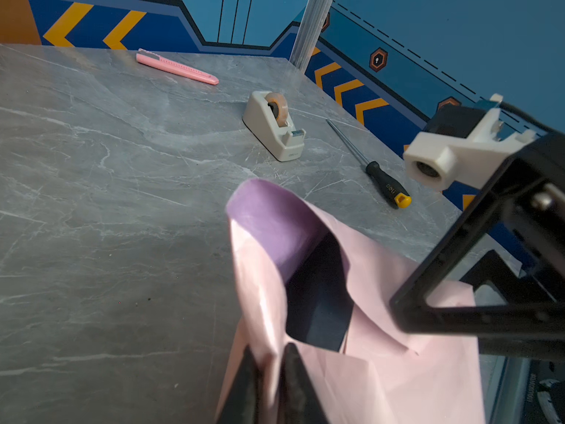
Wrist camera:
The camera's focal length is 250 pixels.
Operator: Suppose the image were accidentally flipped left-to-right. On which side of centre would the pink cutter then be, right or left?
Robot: right
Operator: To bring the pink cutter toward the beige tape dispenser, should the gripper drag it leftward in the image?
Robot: no
